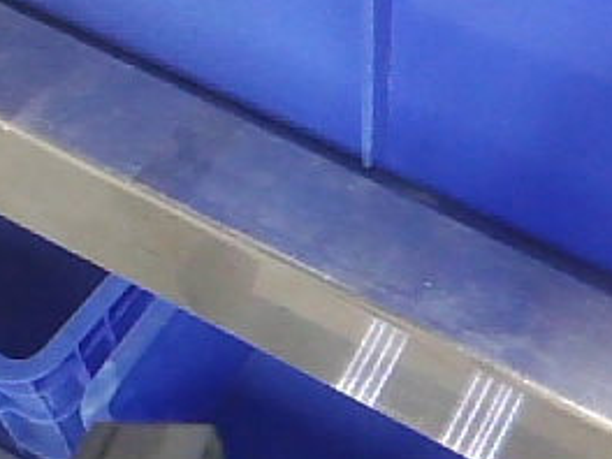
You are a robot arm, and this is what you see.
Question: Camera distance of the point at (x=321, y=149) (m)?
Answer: 0.343m or so.

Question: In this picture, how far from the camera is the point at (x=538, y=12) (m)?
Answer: Depth: 0.259m.

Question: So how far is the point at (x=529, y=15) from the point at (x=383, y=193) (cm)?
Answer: Estimated: 8.1cm.

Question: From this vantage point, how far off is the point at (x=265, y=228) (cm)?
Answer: 32.0cm, roughly.

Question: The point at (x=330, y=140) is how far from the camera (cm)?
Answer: I'd say 33.9cm.

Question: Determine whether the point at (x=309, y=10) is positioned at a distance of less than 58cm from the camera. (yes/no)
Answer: yes

